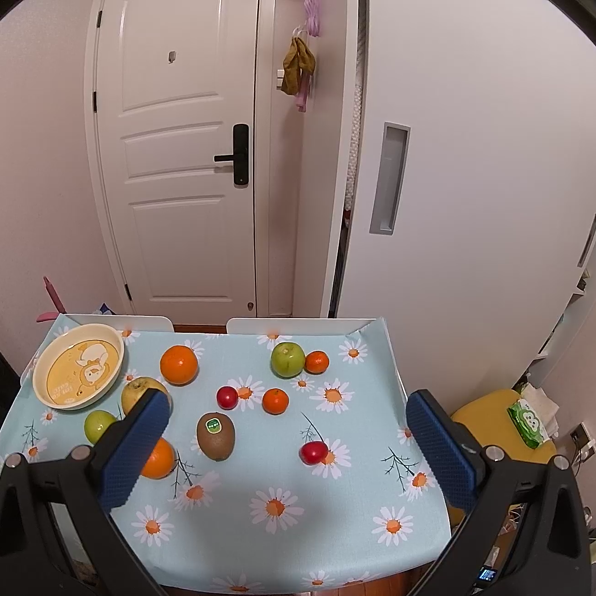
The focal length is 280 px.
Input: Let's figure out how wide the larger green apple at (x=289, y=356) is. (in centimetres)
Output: 5.1 cm
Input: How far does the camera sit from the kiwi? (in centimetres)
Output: 31.7 cm
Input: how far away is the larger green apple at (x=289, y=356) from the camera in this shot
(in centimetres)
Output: 41.2 cm
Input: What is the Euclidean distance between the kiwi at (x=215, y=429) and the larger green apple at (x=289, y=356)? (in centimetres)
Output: 15.3 cm
